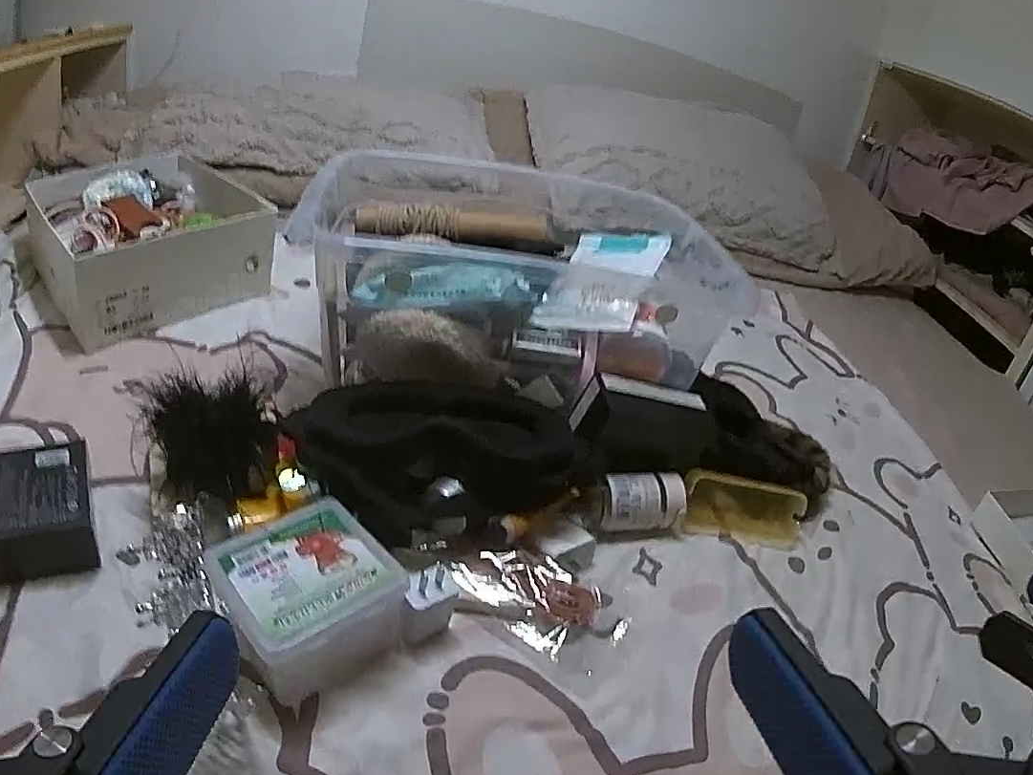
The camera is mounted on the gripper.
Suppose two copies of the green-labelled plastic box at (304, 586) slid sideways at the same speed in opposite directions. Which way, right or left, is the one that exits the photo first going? Left
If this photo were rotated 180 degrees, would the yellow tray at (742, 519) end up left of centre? Yes
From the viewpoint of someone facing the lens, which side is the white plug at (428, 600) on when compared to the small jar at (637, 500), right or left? Right
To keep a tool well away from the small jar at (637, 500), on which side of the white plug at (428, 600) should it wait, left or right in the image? Left
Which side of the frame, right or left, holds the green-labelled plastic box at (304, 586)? Left
